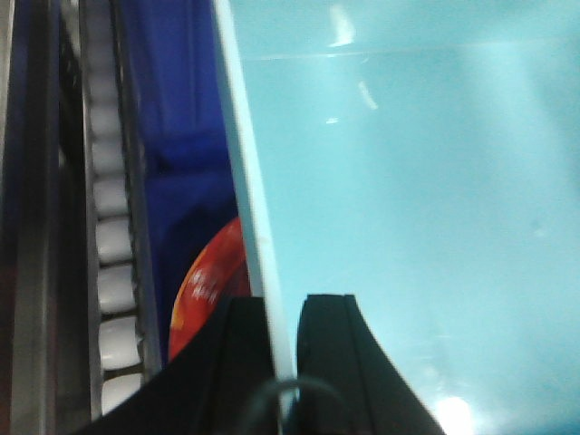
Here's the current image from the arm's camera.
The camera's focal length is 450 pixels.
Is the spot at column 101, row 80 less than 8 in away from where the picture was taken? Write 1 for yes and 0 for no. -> 0
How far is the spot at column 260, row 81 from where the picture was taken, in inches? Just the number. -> 9.8
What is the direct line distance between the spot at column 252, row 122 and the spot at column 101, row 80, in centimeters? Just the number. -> 26.0
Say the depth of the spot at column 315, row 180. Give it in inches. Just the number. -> 9.0
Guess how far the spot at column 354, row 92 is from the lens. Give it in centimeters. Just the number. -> 24.6
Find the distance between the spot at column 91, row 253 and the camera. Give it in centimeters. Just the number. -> 35.5
